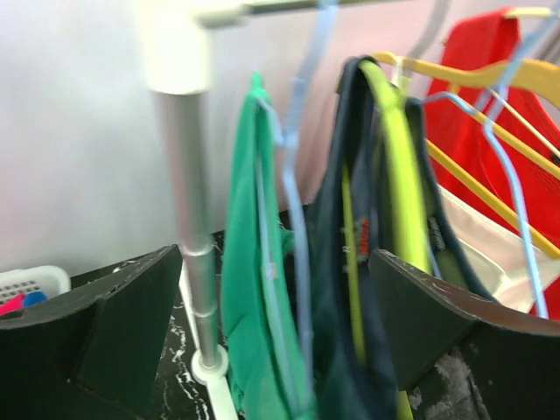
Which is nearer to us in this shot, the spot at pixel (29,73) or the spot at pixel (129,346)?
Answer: spot at pixel (129,346)
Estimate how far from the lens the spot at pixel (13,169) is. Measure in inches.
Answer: 15.6
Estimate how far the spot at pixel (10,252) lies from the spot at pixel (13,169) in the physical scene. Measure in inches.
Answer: 6.6
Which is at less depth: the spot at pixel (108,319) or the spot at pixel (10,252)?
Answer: spot at pixel (108,319)
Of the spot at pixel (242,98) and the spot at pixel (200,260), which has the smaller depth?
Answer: spot at pixel (200,260)
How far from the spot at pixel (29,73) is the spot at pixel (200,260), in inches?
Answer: 10.4
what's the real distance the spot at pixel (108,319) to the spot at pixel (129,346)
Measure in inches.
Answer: 0.7
